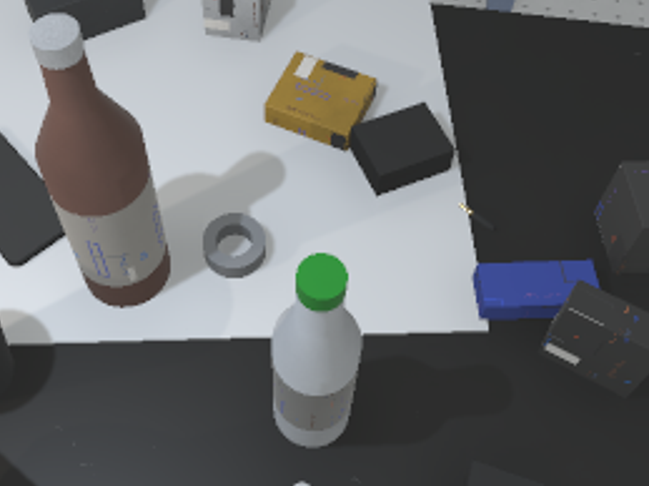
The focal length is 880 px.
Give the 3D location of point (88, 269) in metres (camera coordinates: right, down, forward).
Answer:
(-0.189, 0.021, 0.695)

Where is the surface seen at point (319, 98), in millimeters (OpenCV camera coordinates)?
(-6, -138, 830)

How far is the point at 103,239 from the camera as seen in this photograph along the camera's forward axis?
644 millimetres

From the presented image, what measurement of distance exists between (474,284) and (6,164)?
44.1cm

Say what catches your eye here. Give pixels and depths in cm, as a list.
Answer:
- bottle [316, 354]: 56.2 cm

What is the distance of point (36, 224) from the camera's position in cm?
77.3

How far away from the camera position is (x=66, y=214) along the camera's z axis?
0.622m

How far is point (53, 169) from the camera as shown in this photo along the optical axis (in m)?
0.579

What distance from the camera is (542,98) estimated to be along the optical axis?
87.9 cm

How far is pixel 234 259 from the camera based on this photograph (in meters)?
0.752

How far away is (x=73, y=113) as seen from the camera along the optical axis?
0.547 m

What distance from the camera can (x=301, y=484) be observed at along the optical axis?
2.160 feet
